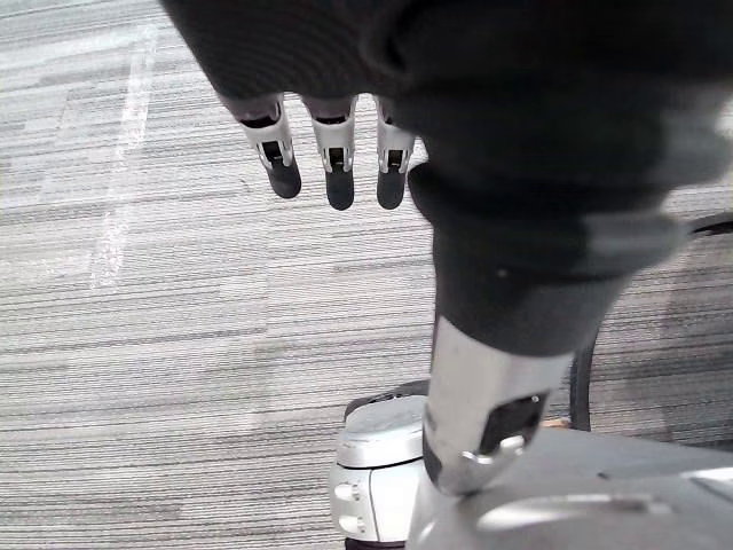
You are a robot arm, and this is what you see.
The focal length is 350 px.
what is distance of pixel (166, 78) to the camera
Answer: 81.4 cm
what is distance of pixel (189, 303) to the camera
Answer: 63.0 cm
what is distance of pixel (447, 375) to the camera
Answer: 9.3 cm
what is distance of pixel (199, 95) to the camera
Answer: 79.2 cm
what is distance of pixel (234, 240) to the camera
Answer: 66.6 cm
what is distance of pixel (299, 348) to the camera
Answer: 59.4 cm
